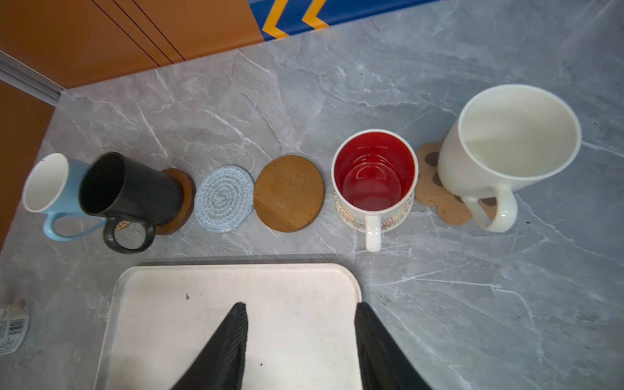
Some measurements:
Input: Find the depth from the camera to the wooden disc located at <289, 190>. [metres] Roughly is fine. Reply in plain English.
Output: Seen from the camera, the wooden disc located at <289, 190> lies at a depth of 0.32 metres.
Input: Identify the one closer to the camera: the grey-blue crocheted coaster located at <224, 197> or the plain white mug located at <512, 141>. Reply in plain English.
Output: Weighing the grey-blue crocheted coaster located at <224, 197> against the plain white mug located at <512, 141> for camera distance, the nearer is the plain white mug.
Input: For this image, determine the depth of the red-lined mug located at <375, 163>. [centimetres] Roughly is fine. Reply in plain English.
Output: The camera sees the red-lined mug located at <375, 163> at a depth of 28 centimetres.
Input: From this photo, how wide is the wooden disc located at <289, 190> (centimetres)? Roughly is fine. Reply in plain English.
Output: The estimated width of the wooden disc located at <289, 190> is 11 centimetres.
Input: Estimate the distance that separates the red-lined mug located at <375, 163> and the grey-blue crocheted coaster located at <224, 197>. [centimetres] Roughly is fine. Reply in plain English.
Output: Between the red-lined mug located at <375, 163> and the grey-blue crocheted coaster located at <224, 197>, the distance is 23 centimetres.
